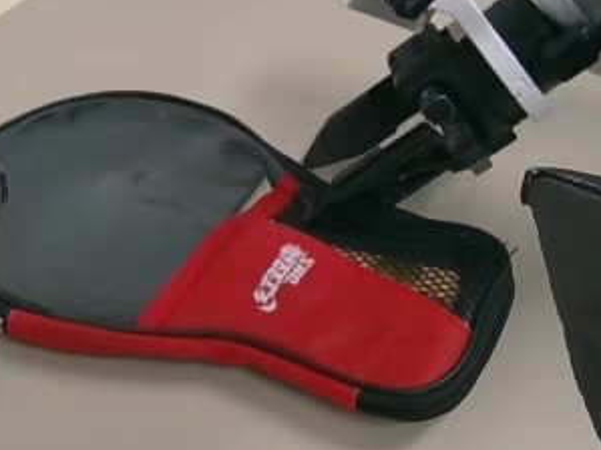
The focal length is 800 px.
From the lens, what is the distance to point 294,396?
12.31 inches

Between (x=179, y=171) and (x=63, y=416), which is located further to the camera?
(x=179, y=171)

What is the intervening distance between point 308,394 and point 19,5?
0.448 m

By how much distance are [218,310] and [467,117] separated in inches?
5.18

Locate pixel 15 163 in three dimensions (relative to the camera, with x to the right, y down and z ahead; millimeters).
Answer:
(-151, -31, 404)

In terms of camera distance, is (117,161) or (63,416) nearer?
(63,416)

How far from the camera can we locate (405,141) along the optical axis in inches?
13.86

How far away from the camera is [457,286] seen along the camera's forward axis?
1.093 ft

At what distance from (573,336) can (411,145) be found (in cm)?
25.5

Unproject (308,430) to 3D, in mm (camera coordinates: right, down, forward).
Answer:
(2, 75, 300)

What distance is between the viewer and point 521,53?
338 mm

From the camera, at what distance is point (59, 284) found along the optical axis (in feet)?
1.100

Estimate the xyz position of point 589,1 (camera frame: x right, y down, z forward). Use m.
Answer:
(0.117, -0.091, 0.326)

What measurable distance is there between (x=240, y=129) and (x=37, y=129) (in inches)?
4.51

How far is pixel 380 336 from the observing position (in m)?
0.307

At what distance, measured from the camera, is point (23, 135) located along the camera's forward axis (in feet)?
1.388

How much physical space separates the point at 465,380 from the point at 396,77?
0.432ft

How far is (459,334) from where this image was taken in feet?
1.016

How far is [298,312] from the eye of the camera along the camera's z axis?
318 mm
